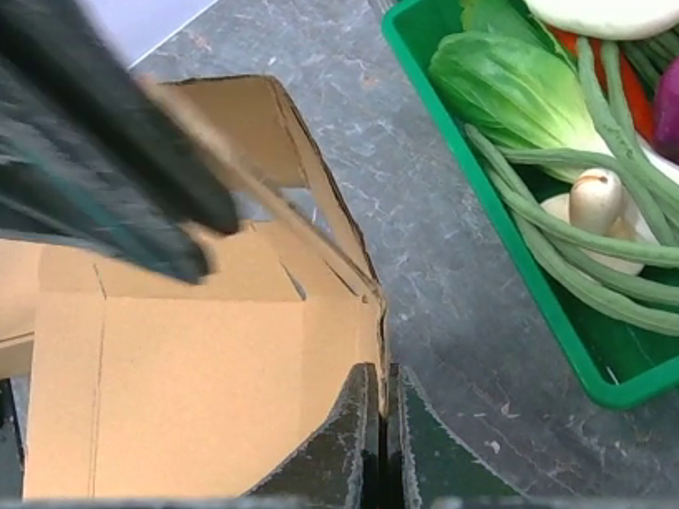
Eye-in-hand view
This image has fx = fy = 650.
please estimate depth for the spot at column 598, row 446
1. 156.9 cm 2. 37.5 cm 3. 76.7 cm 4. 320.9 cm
2
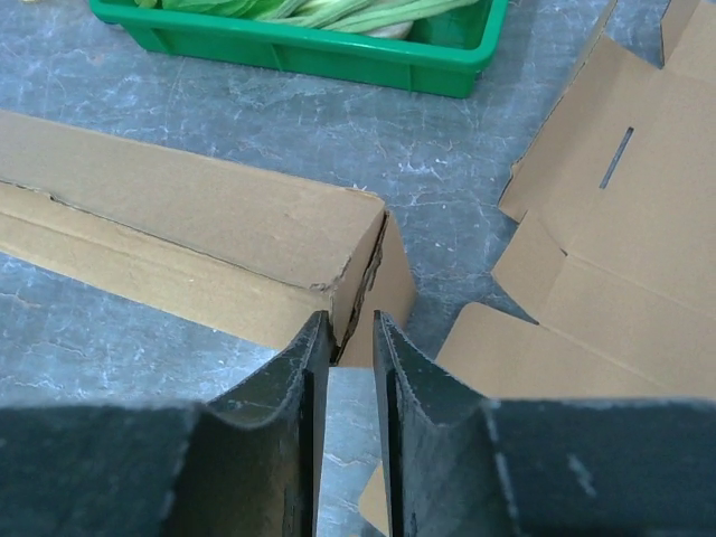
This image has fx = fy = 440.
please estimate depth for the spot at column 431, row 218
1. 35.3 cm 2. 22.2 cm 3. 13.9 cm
1
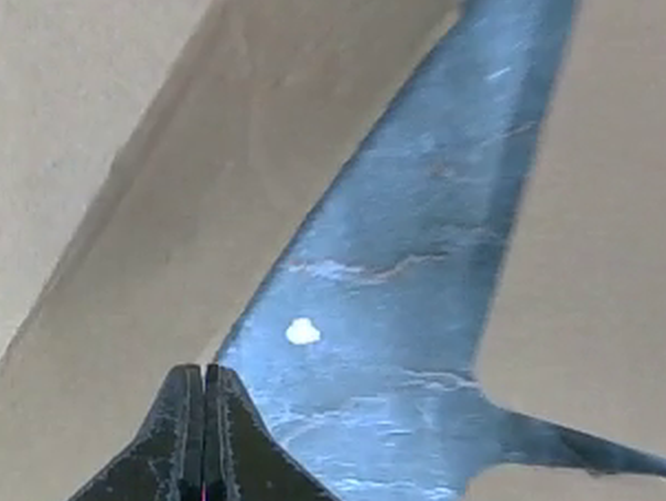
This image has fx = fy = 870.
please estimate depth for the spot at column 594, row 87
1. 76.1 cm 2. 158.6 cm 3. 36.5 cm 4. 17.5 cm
4
